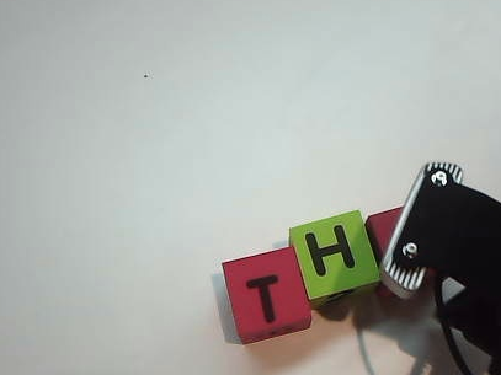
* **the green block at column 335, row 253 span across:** 4.9 centimetres
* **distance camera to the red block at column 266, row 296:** 36.6 centimetres
